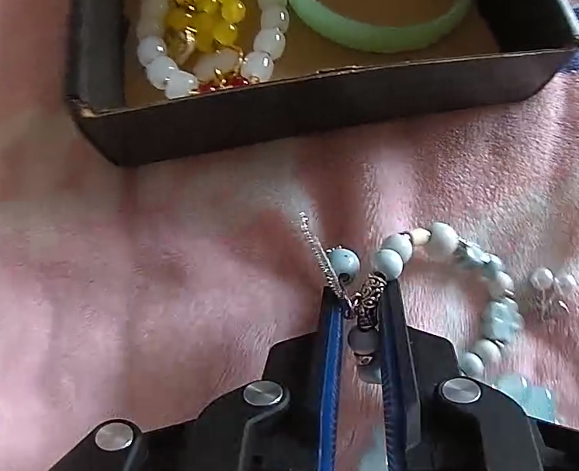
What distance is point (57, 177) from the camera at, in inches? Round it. It's roughly 5 in from the lens.
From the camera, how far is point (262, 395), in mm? About 82 mm from the camera.
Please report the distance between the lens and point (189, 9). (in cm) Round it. Its depth is about 15 cm.
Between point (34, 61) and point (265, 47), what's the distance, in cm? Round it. approx 8 cm
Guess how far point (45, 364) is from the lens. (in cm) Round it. About 13 cm from the camera.
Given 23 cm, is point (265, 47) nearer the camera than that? Yes.
